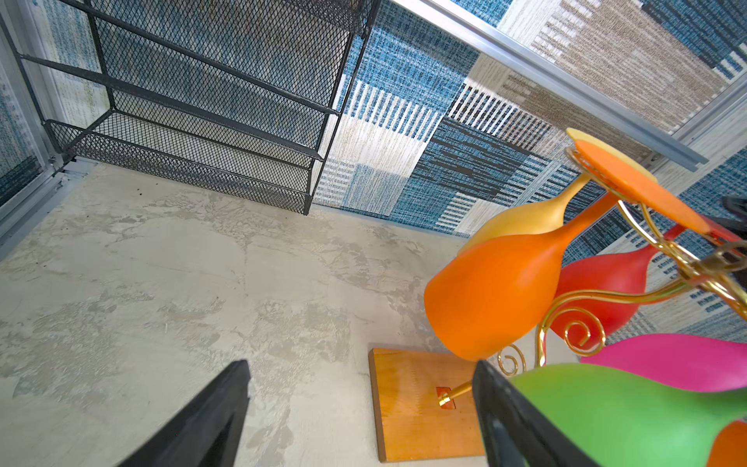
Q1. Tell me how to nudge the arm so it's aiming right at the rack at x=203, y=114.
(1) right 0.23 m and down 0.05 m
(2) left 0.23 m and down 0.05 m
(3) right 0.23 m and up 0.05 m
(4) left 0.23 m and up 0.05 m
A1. 4

